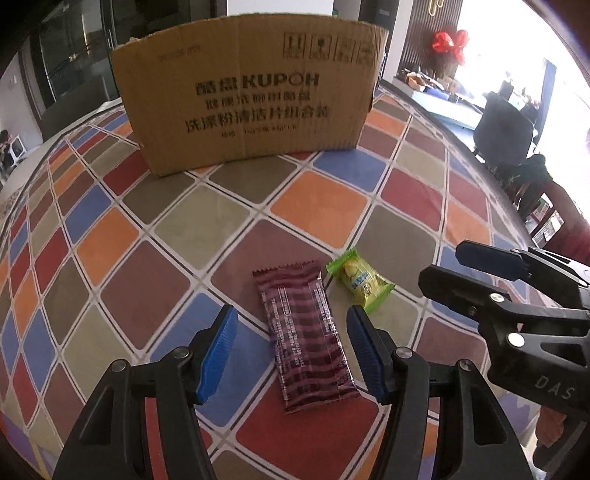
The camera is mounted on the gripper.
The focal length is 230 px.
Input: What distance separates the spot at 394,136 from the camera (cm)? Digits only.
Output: 27.2
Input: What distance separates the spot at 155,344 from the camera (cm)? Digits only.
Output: 12.6
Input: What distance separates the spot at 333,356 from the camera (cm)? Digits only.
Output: 12.2
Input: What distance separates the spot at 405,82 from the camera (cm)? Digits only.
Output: 158.3
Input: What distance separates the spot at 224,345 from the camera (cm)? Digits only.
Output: 9.2
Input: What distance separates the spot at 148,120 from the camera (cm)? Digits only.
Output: 14.3
